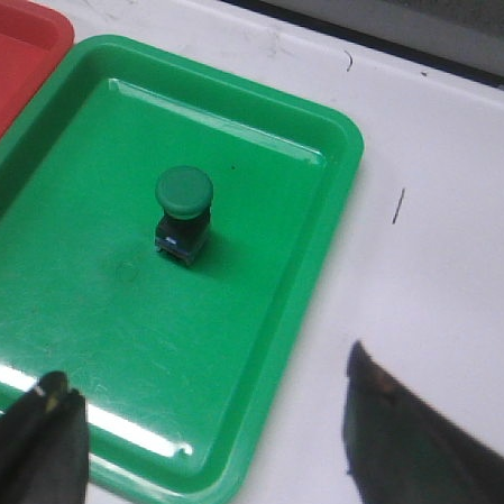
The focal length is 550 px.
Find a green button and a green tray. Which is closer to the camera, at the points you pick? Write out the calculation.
Green button: at (185, 191), depth ~ 35.1 cm
Green tray: at (38, 275), depth ~ 39.9 cm
Depths: 35.1 < 39.9
Answer: green button
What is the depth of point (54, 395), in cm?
9.8
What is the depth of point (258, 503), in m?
0.34
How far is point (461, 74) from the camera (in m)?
0.52
